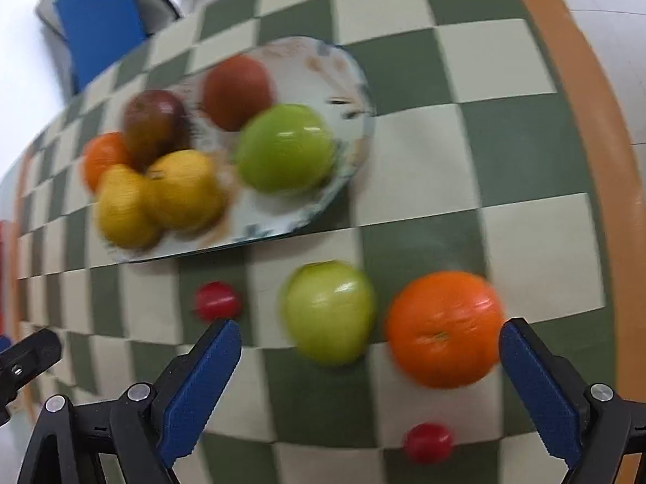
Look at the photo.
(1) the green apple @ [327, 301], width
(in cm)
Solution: 5.0
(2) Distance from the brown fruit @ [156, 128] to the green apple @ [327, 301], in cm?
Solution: 18.6
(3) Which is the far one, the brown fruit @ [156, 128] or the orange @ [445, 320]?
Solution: brown fruit
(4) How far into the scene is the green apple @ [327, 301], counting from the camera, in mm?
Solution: 168
